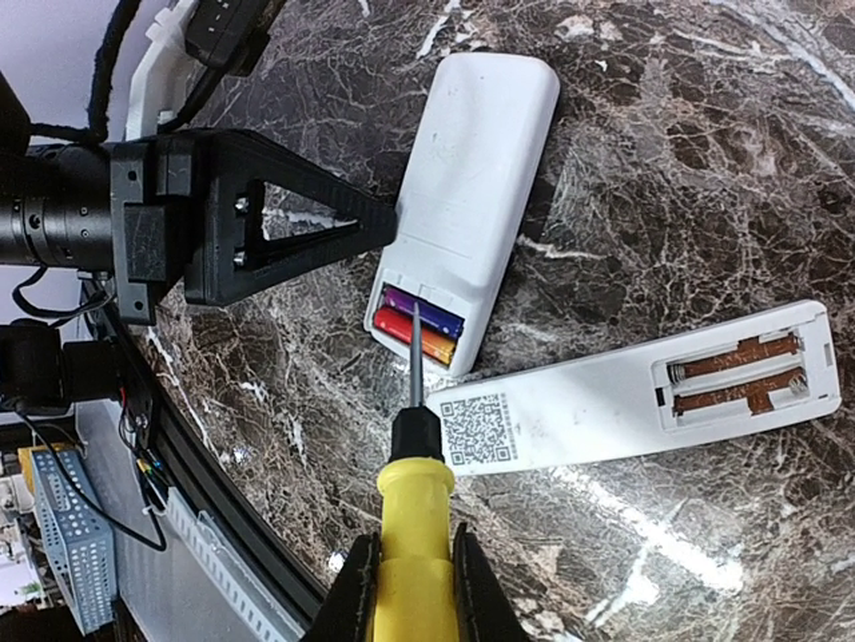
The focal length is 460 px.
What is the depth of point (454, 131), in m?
0.17
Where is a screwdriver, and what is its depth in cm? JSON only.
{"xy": [414, 609], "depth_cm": 6.5}
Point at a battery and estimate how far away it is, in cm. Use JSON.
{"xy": [437, 320], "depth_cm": 18.2}
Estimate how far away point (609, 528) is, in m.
0.16
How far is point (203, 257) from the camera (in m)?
0.16
